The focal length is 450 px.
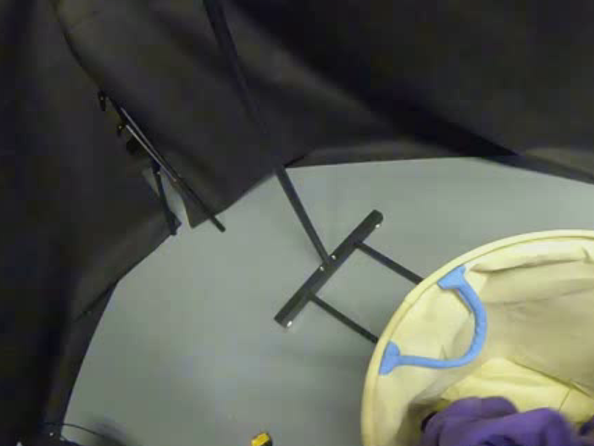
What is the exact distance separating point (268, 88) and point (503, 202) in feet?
1.964

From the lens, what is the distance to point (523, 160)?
0.929 meters

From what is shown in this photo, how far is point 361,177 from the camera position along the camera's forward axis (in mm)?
1093

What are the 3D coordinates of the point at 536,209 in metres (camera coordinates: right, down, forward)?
(0.528, -0.043, 0.884)

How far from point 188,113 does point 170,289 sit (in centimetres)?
44.6

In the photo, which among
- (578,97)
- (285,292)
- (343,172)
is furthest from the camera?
(343,172)

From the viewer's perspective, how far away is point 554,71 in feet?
2.095

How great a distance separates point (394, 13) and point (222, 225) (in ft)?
2.242

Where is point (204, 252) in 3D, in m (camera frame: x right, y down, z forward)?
(-0.232, 0.073, 1.082)

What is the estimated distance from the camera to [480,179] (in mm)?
978

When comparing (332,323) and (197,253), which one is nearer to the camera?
(332,323)

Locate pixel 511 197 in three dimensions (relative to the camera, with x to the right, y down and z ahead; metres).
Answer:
(0.482, -0.071, 0.923)

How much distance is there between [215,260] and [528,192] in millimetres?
758

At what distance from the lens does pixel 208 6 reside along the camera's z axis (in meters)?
0.519

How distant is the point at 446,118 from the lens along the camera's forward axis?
843 millimetres

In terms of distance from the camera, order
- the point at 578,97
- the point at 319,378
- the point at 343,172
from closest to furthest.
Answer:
the point at 578,97
the point at 319,378
the point at 343,172

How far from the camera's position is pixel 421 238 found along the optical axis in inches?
37.11

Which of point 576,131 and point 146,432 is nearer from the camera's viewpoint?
point 576,131

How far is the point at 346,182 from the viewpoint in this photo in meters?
1.096

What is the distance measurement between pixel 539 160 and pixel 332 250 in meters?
0.508

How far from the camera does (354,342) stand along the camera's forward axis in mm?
844

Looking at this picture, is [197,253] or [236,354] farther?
[197,253]

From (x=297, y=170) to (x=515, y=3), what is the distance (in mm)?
722
